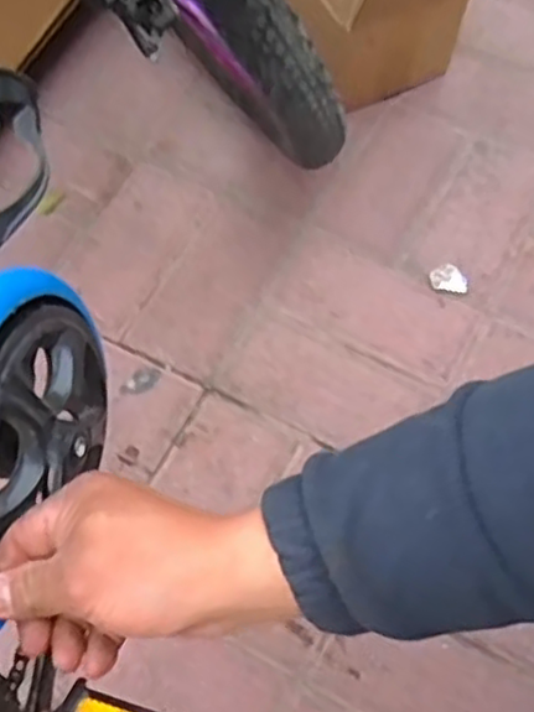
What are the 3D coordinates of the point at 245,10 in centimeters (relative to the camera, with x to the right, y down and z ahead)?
(-1.5, -21.9, 56.1)

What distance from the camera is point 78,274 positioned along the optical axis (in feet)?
2.695

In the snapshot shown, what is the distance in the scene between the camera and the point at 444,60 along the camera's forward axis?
0.953 meters

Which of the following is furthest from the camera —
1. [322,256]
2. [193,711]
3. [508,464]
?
[322,256]

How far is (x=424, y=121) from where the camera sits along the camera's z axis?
959mm

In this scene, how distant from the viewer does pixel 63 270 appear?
2.689ft

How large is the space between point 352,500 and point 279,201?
23.08 inches

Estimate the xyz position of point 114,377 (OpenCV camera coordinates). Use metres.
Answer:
(-0.145, 0.022, 0.778)

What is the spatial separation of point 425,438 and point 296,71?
0.360 meters

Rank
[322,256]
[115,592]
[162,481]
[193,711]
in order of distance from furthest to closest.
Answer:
[322,256], [162,481], [193,711], [115,592]

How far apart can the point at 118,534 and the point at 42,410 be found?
99 mm

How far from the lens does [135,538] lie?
35.7 centimetres

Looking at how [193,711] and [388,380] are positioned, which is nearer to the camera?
[193,711]

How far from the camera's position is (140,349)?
789 mm

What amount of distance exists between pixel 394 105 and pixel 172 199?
10.84 inches

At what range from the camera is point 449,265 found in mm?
830

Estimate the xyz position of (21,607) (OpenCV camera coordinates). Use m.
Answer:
(-0.116, 0.119, 0.375)

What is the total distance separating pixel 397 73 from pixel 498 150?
13.7 centimetres

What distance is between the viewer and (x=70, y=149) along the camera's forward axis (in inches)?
34.89

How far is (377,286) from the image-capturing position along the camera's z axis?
82.2 cm

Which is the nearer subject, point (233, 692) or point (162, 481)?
point (233, 692)

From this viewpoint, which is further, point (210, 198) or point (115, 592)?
point (210, 198)
